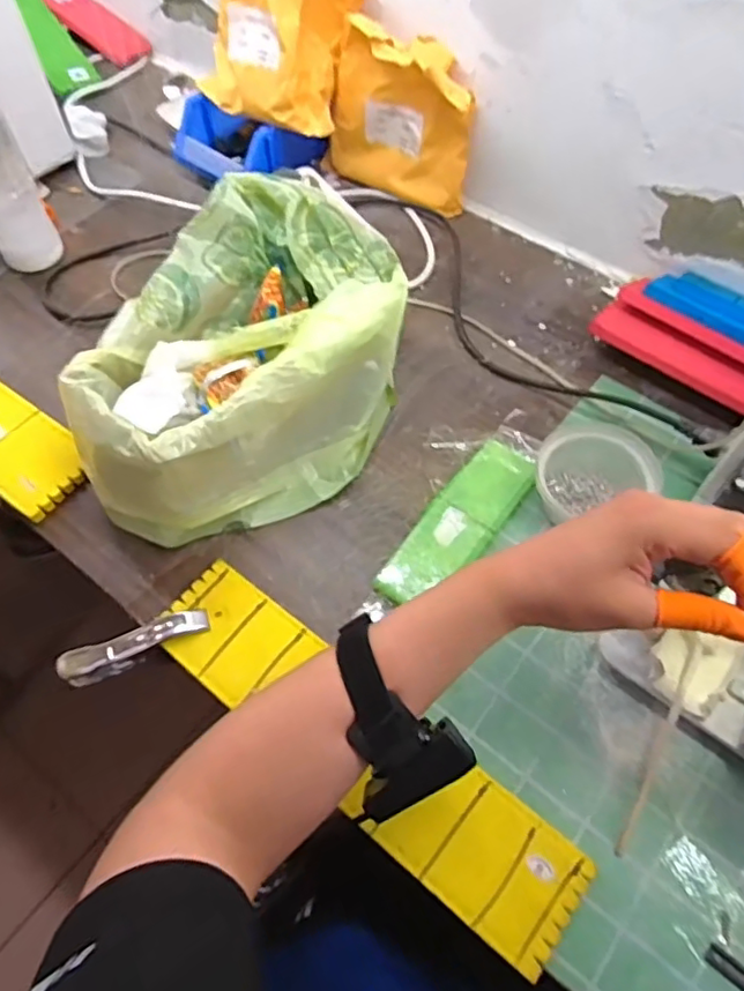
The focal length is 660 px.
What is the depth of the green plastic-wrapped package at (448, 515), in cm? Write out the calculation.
Edge pixels: (513, 447), (396, 604)
Physical size ≈ 16.8 cm
Size in pixels = √((513 − 396)² + (604 − 447)²) = 196 px
Distance = focal length × physical size ÷ size in pixels = 660 × 16.8 ÷ 196 = 56.6 cm
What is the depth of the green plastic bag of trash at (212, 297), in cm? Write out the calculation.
Edge pixels: (372, 228), (122, 530)
Physical size ≈ 34.2 cm
Size in pixels = √((372 − 122)² + (530 − 228)²) = 392 px
Distance = focal length × physical size ÷ size in pixels = 660 × 34.2 ÷ 392 = 57.6 cm
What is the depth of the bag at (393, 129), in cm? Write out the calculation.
Edge pixels: (351, 15), (459, 214)
Physical size ≈ 25.0 cm
Size in pixels = √((459 − 351)² + (214 − 15)²) = 226 px
Distance = focal length × physical size ÷ size in pixels = 660 × 25.0 ÷ 226 = 73.0 cm
